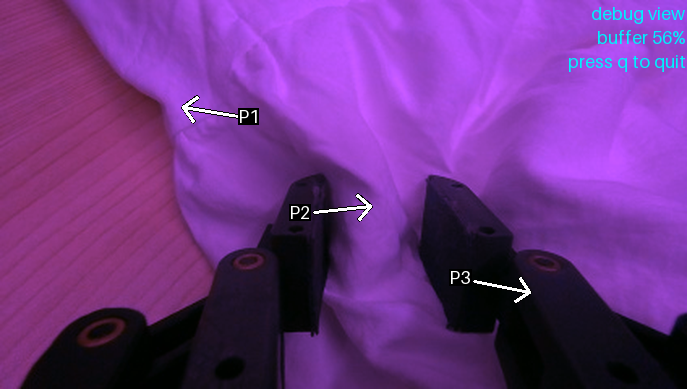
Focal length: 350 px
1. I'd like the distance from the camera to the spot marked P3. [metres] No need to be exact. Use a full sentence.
The scene depth at the spot marked P3 is 0.06 m.
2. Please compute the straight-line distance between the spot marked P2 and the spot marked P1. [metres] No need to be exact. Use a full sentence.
The direct distance between the spot marked P2 and the spot marked P1 works out to 0.09 m.
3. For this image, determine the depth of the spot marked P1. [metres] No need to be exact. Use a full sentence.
The picture puts the spot marked P1 at a depth of 0.14 m.
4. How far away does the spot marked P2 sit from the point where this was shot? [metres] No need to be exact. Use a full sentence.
The distance from the camera to the spot marked P2 is 0.10 m.
